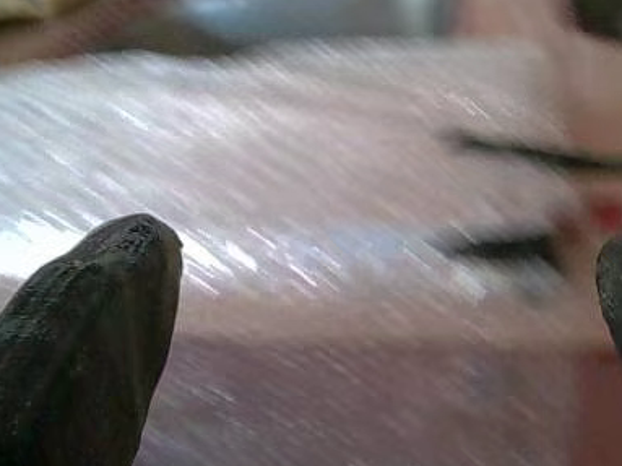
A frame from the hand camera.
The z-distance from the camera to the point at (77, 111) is 41.2 centimeters.
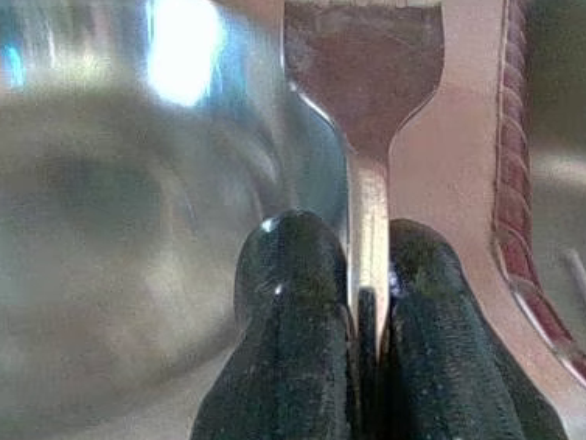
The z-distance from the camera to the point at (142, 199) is 19.9 centimeters.
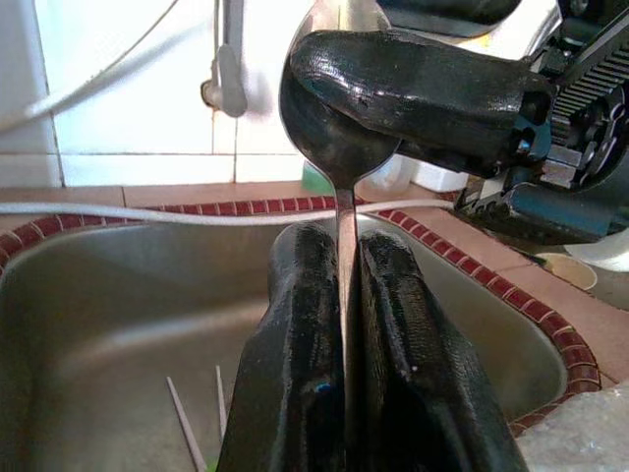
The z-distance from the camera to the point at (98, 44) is 39.5 centimeters.
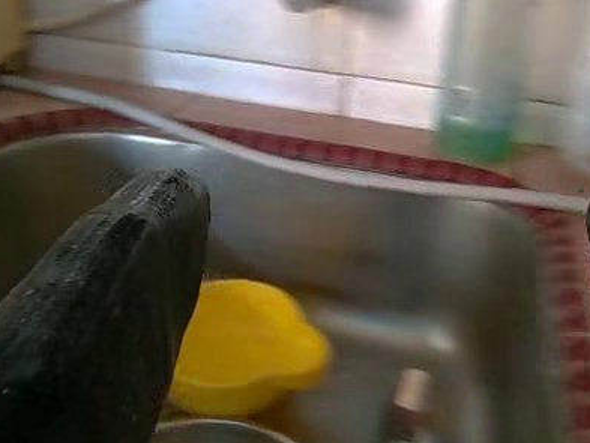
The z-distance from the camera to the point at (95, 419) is 6.5 centimeters.
